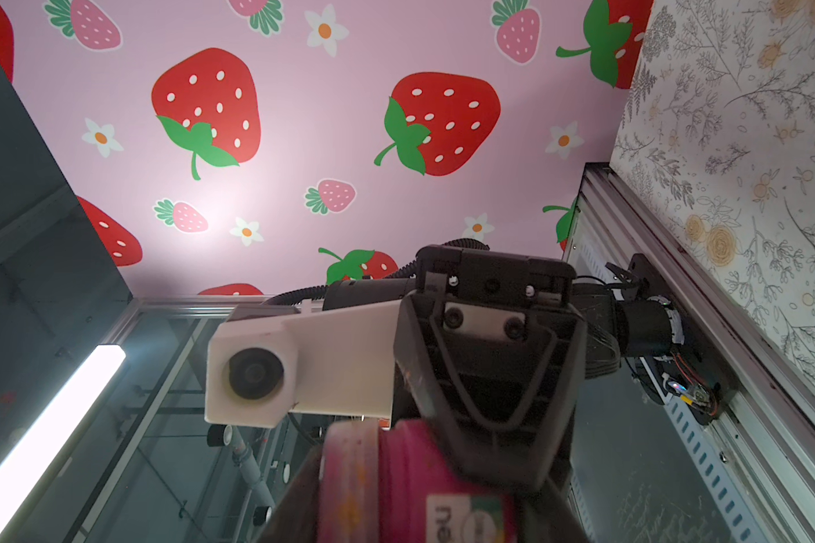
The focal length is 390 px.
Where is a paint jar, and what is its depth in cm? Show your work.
Pixel: (415, 531)
Edges: (319, 511), (515, 511)
Size in pixels = 515 − 319 = 196 px
Real size ≈ 3.7 cm
Distance = focal length × real size / size in pixels = 390 × 3.7 / 196 = 7.4 cm
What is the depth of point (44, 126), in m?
0.644
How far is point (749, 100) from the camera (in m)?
0.351
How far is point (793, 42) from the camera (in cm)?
30.9
